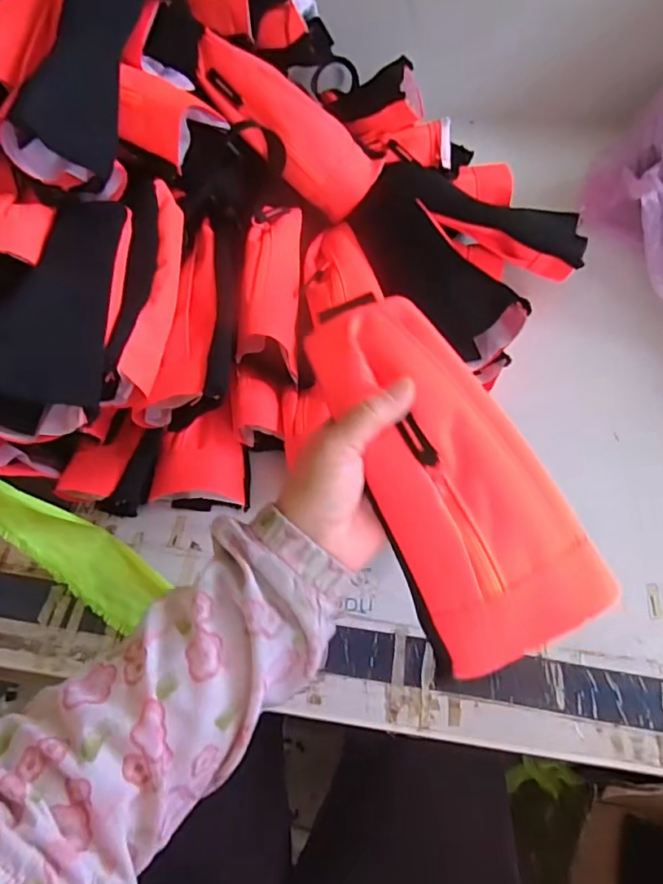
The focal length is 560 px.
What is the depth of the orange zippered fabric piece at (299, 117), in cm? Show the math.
Edge pixels: (199, 45), (364, 197)
Real size ≈ 24.0 cm
Size in the image = sqrt((364 - 199)^2 + (197 - 45)^2) = 224 px
Distance = focal length * real size / size in the image = 560 * 24.0 / 224 = 60.0 cm
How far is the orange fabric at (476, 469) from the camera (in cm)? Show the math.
Edge pixels: (362, 297), (539, 650)
Real size ≈ 23.5 cm
Size in the image = sqrt((539 - 362)^2 + (650 - 297)^2) = 395 px
Distance = focal length * real size / size in the image = 560 * 23.5 / 395 = 33.3 cm
